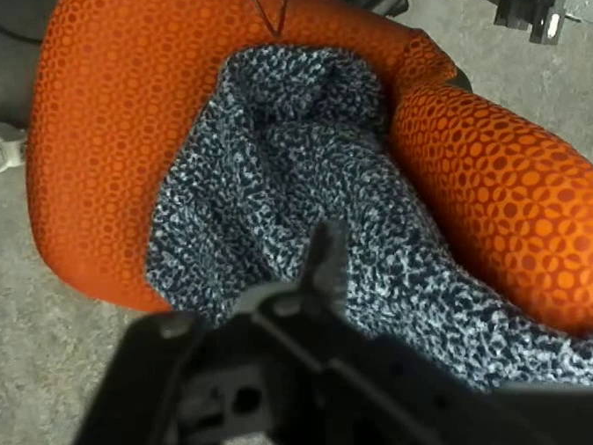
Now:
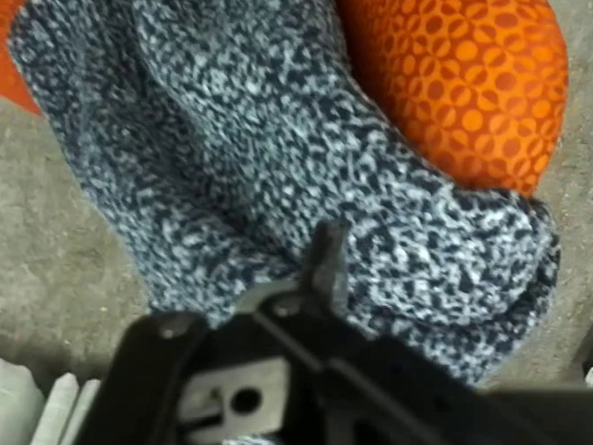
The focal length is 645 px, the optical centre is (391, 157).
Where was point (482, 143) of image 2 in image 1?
[579, 295]
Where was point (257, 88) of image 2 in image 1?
[386, 291]
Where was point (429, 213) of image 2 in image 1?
[559, 368]
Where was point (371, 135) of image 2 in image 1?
[493, 316]
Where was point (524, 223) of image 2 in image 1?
out of view
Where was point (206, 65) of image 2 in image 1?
hidden
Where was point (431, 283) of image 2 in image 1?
hidden
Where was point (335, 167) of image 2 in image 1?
[472, 347]
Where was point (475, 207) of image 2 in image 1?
out of view
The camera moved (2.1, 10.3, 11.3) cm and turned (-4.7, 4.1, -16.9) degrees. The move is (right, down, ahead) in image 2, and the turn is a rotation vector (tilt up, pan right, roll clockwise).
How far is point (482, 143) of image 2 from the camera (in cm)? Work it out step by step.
Same point in image 1: (579, 295)
Lens distortion: small
Corrected for the turn = (579, 295) rotated by (4.7, -4.1, 16.9) degrees = (489, 280)
Parallax in y = 280 - 143 = 137 px
Pixels from centre = 280 - 157 = 123 px
Depth = (focal length * move down - pixels from centre * move ahead) / parallax = (645 * 10.3 - 123 * 11.3) / 137 = (6643.5 - 1389.9) / 137 = 5253.6 / 137 = 38.3 cm
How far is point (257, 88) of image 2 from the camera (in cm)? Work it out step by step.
Same point in image 1: (386, 291)
Lens distortion: small
Corrected for the turn = (386, 291) rotated by (4.7, -4.1, 16.9) degrees = (310, 224)
Parallax in y = 224 - 88 = 136 px
Pixels from centre = 224 - 157 = 67 px
Depth = (focal length * move down - pixels from centre * move ahead) / parallax = (645 * 10.3 - 67 * 11.3) / 136 = (6643.5 - 757.1) / 136 = 5886.4 / 136 = 43.3 cm
